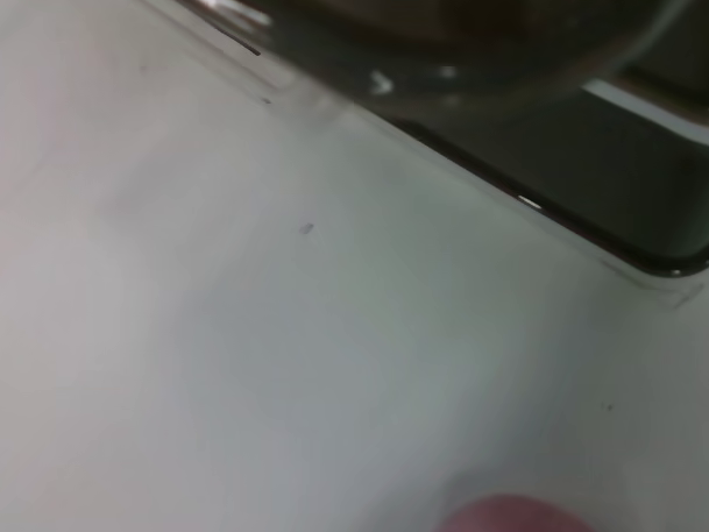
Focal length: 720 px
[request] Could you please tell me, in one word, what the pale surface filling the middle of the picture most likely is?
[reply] Tabletop
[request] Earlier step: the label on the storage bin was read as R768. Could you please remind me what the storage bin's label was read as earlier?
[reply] The storage bin's label was read as R768.
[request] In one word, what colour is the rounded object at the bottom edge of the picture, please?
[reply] Pink
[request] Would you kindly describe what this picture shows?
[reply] A close, blurry view of a pale surface with a few small marks, a dark glossy-rimmed object across the top right, and part of a rounded pink object at the bottom edge.
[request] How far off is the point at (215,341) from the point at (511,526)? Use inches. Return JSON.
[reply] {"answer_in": 4.9}
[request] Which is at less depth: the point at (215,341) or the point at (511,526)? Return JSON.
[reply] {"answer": "point at (511,526)"}
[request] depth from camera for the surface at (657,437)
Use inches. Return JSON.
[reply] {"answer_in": 9.0}
